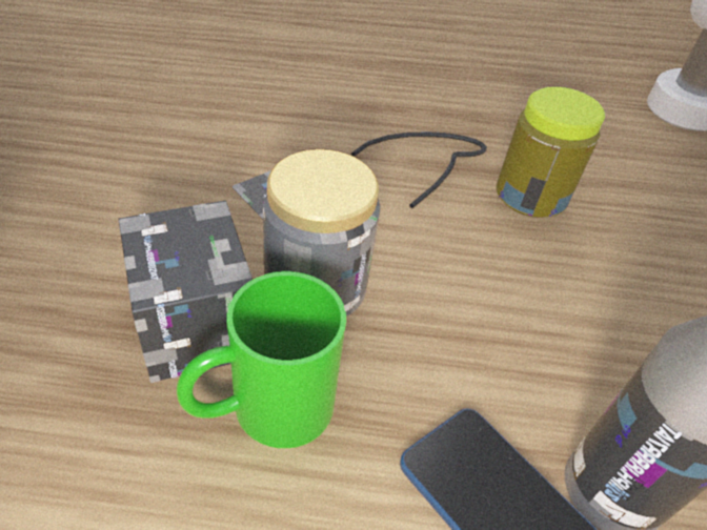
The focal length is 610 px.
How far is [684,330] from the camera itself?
31.3 cm

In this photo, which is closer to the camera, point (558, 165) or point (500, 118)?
point (558, 165)

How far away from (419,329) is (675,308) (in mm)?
222

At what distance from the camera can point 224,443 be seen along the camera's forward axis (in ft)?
1.320

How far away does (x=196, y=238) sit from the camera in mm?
418

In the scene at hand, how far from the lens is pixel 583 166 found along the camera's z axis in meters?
0.557

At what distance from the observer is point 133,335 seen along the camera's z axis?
17.87 inches

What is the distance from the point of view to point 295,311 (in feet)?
1.330

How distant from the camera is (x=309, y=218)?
0.400 m

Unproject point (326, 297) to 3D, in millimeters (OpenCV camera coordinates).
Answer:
(-17, 20, 379)

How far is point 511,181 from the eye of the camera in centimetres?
57.9

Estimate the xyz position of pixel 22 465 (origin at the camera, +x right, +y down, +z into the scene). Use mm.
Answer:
(-213, 129, 376)

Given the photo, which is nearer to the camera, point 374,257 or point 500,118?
point 374,257

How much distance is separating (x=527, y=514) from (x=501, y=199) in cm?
30.9

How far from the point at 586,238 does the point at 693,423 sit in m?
0.302

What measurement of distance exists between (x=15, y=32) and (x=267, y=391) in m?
0.680
